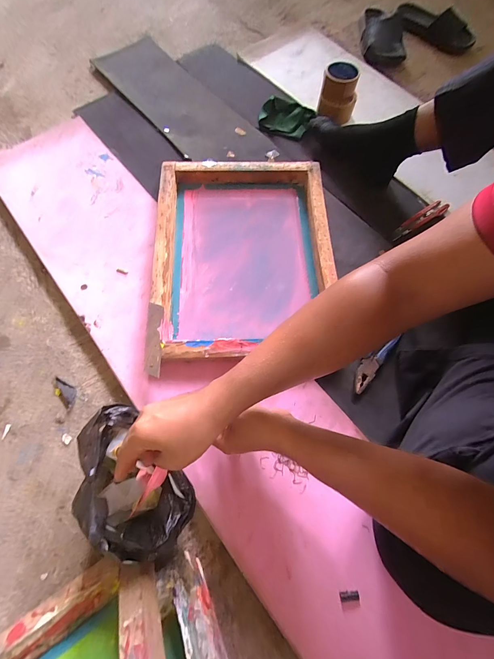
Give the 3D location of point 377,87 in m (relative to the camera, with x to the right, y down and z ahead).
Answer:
(0.354, -0.659, 0.787)

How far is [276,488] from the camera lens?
46.3cm

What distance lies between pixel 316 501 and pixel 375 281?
0.347m

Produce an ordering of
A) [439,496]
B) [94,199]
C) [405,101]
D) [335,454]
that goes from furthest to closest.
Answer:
[405,101]
[94,199]
[335,454]
[439,496]

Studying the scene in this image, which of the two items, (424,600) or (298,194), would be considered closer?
(424,600)

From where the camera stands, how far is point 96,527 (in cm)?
34.9

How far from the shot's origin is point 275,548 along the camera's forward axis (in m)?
0.435

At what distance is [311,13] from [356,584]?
4.899ft

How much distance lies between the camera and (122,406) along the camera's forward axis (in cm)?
40.8

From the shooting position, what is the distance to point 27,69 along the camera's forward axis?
0.801 m

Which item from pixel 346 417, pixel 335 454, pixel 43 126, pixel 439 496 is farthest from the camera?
pixel 43 126

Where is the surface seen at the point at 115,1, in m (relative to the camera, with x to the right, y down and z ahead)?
(-0.418, -1.038, 0.888)

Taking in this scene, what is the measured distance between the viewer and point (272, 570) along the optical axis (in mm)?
424

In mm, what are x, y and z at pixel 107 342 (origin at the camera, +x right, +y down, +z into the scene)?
(-255, 23, 524)

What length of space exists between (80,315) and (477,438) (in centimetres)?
65.9

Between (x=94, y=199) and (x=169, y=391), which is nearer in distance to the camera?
(x=169, y=391)

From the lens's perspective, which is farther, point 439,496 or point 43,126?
point 43,126

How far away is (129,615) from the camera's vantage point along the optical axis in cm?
33.4

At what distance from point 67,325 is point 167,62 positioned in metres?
0.822

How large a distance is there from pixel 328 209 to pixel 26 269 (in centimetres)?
65.9

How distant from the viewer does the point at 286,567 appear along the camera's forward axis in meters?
0.426

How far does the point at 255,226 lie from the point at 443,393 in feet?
1.533

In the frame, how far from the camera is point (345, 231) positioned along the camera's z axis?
640mm
